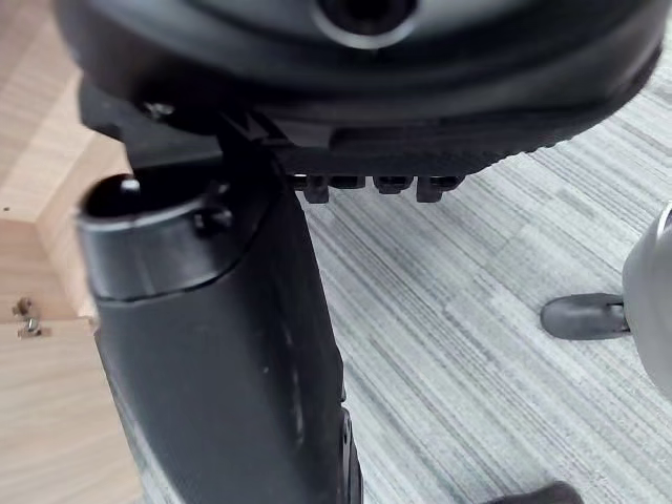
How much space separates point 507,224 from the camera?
1.760 ft

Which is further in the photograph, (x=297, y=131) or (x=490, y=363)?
(x=490, y=363)

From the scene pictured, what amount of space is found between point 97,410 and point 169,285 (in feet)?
3.047

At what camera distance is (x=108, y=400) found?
74.8 centimetres

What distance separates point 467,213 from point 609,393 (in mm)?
342

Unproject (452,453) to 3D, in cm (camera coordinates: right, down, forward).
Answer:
(18.3, 32.7, 53.1)

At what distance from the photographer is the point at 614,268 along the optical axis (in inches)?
18.75

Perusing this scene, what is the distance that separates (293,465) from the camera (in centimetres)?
5.6

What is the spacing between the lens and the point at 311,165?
0.073 meters

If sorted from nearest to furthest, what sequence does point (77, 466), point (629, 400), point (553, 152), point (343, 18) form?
point (343, 18) < point (629, 400) < point (553, 152) < point (77, 466)

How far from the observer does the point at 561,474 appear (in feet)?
1.556

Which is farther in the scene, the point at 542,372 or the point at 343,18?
the point at 542,372

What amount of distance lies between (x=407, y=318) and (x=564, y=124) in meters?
0.550

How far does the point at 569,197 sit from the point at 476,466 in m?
0.462

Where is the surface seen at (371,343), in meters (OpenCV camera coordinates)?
(0.054, 0.163, 0.600)

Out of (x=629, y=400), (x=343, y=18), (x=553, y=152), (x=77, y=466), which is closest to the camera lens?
(x=343, y=18)

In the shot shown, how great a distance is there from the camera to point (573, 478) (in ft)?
1.535

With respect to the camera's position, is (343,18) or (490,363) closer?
(343,18)

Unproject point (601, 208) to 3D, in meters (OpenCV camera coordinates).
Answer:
(0.403, -0.078, 0.491)

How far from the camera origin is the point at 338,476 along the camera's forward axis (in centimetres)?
6.5

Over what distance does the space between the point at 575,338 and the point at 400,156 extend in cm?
54.9

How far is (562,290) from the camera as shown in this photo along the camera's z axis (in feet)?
1.637

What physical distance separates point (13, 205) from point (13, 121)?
272mm
